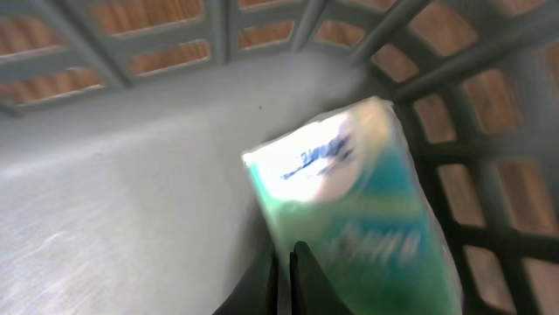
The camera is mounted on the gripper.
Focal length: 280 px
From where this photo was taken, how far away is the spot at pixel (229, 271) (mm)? about 110 mm
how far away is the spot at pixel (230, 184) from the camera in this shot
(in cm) about 11.2 cm
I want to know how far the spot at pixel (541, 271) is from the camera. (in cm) about 9.4 cm
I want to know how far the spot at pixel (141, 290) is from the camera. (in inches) about 4.1 in
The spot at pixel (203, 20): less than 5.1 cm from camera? no
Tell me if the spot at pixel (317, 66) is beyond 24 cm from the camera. no
